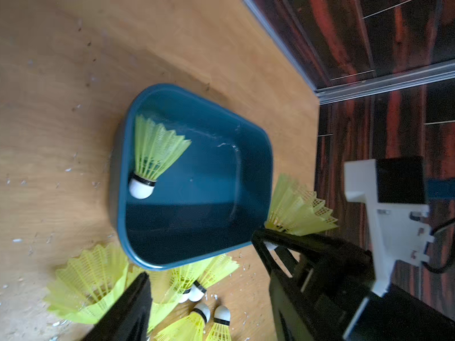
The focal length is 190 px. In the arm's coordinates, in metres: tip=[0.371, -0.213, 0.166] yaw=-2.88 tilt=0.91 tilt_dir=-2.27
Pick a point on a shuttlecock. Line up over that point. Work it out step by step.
Shuttlecock: at (160, 146)
Where the gripper would land: (127, 238)
Gap right in the image ≈ 0.042 m
Gap up in the image ≈ 0.075 m
Image right, in the arm's axes = (cos(yaw), sin(yaw)) = (cos(-2.88), sin(-2.88)) = (-0.966, -0.259)
Image up, in the arm's axes = (-sin(yaw), cos(yaw)) = (0.259, -0.966)
Move = gap right × image right + gap up × image up = 0.042 × (-0.966, -0.259) + 0.075 × (0.259, -0.966) = (-0.021, -0.083) m
New position = tip + move = (0.371, -0.213) + (-0.021, -0.083) = (0.350, -0.296) m
Length of the move = √((-0.021)² + (-0.083)²) = 0.086 m
Lined up already (within 0.02 m)? 0.086 ≥ 0.02, so no
